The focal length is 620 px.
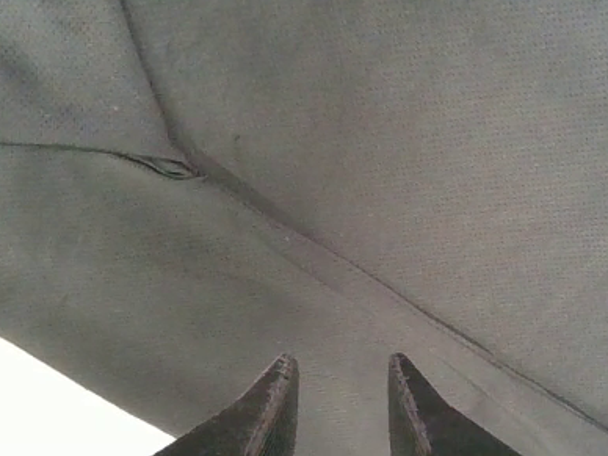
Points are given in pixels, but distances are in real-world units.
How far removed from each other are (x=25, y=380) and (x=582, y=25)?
0.726 feet

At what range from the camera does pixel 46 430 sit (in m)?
0.241

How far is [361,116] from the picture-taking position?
0.596ft

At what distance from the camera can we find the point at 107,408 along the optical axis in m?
0.234

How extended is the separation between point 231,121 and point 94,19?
0.044 meters

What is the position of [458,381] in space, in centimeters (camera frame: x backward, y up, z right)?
(-21.3, -5.5, 5.5)

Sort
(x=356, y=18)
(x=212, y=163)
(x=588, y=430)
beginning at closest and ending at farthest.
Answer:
1. (x=356, y=18)
2. (x=212, y=163)
3. (x=588, y=430)

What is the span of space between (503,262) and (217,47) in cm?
10.9

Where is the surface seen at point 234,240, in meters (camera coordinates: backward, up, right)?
(-0.201, -0.004, -0.022)

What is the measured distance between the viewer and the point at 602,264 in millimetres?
192

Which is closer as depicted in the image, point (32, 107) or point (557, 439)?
point (32, 107)

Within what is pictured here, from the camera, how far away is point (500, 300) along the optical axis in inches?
7.87

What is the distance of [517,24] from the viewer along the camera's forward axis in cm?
16.8

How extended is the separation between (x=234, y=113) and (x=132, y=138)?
3.1cm

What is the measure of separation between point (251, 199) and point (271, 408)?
10.0 centimetres

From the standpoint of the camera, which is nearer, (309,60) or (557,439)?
(309,60)

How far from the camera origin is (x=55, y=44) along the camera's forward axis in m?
0.180

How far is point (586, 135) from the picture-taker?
0.177m

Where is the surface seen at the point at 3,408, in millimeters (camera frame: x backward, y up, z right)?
(-239, -70, -116)

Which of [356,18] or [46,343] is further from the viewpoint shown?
[46,343]

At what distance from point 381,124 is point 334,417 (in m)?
0.110

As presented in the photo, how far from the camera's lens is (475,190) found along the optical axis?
187mm

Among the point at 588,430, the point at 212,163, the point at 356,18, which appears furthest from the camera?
the point at 588,430
